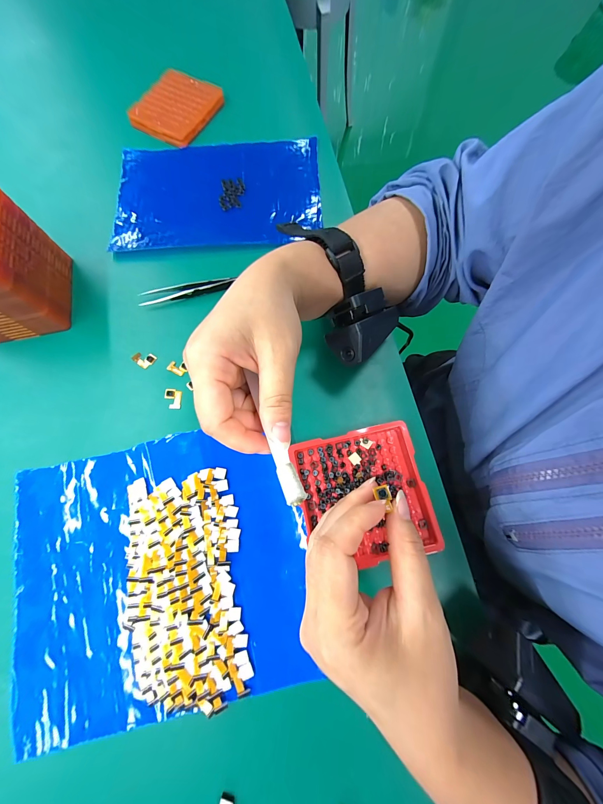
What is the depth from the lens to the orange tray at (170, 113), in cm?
34.1
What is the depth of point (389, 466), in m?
0.223
